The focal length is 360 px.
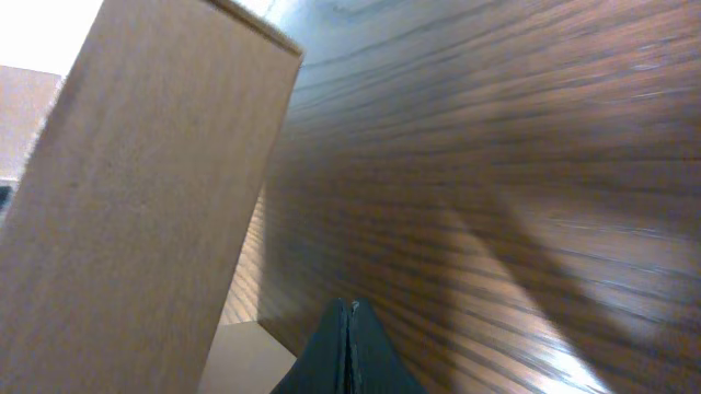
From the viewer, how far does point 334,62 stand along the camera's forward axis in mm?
179

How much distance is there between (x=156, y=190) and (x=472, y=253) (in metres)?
0.089

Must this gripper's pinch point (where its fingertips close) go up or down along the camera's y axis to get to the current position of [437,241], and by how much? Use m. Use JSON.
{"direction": "up", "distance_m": 0.019}

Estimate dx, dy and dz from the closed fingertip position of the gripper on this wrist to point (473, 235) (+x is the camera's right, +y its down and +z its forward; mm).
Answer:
(39, -22, 15)

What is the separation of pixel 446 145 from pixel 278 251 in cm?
15.1

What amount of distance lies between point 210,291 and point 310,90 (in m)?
0.149

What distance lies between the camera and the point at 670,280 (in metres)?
0.071

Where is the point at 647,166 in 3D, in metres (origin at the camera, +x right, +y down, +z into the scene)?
(0.063, -0.006, 0.074)

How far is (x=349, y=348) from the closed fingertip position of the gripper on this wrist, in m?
0.024

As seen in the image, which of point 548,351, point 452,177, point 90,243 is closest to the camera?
point 90,243

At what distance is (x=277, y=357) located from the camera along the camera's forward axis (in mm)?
215

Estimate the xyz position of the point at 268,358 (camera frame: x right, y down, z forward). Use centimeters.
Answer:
(-4.7, 9.8, 21.3)

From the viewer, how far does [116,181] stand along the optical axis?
0.063 meters

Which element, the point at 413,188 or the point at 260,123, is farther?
the point at 413,188

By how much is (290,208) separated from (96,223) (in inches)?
6.33

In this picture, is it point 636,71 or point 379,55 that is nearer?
point 636,71

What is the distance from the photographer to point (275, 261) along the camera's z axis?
24.2cm

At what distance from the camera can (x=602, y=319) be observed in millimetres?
80

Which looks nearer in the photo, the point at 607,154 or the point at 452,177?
the point at 607,154

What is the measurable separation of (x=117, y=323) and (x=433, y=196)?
0.096 metres

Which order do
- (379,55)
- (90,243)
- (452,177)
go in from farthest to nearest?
(379,55) > (452,177) > (90,243)

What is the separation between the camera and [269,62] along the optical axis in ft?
0.257

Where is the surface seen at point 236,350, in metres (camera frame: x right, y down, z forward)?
(-0.069, 0.097, 0.221)

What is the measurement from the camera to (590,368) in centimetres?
8.2

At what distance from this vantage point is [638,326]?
0.246ft

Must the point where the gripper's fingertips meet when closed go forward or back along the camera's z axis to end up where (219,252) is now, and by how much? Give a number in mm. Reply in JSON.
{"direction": "back", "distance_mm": 20}

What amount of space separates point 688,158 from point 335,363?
0.078 meters
